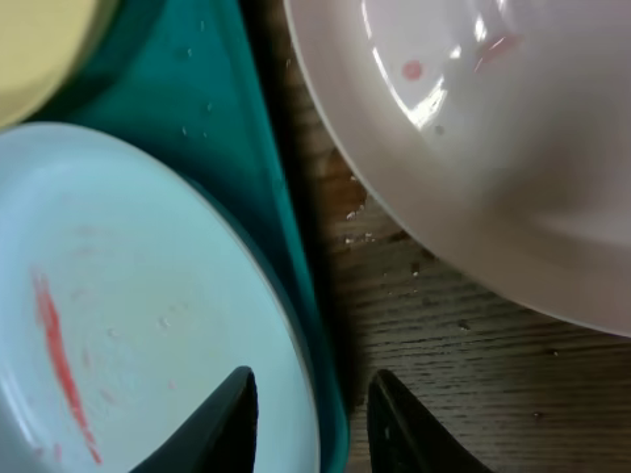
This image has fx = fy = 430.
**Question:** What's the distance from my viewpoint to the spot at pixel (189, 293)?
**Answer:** around 0.149 meters

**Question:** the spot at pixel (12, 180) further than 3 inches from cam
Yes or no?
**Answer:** yes

